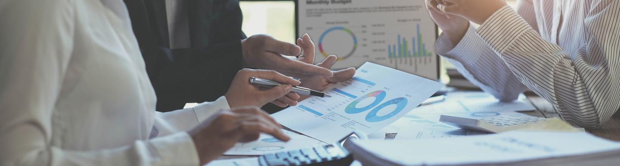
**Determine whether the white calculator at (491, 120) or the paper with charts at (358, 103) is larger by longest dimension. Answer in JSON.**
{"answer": "paper with charts"}

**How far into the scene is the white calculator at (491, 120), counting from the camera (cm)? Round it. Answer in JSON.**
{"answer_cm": 126}

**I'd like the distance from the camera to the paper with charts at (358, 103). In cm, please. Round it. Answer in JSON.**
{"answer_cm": 125}

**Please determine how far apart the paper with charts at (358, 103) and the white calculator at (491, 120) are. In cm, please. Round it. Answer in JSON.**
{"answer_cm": 22}

